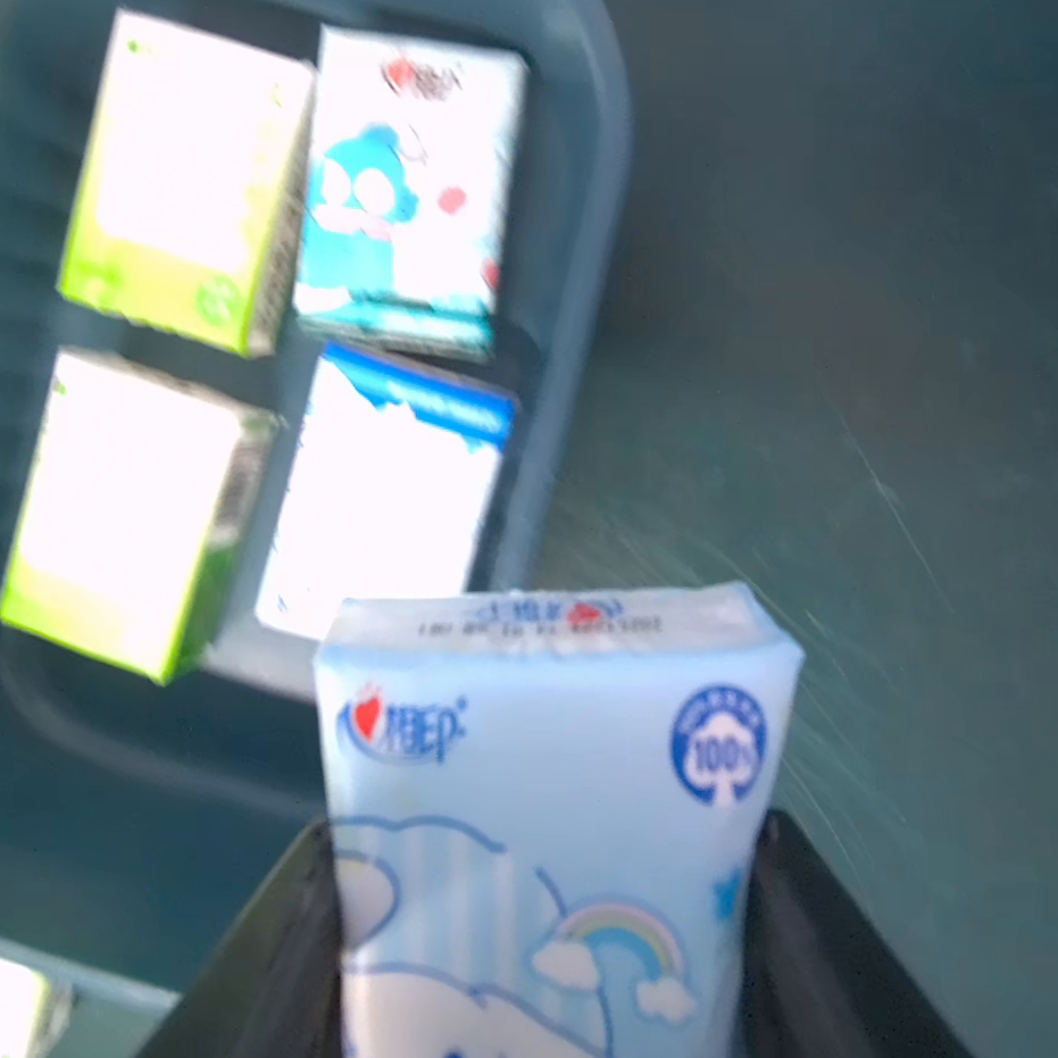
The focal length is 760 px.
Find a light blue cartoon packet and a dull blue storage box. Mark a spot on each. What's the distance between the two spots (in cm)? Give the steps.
Light blue cartoon packet: pixel (549, 735), depth ≈ 7.4 cm
Dull blue storage box: pixel (57, 810), depth ≈ 21.1 cm
Difference in the image plane ≈ 14.8 cm
Depth difference = 21.1 - 7.4 = 13.7 cm
Distance = √(difference in the image plane² + depth difference²) = √(14.8² + 13.7²) = 20.2 cm
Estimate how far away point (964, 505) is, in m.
0.224
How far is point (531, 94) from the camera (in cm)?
21.7
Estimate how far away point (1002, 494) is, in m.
0.224
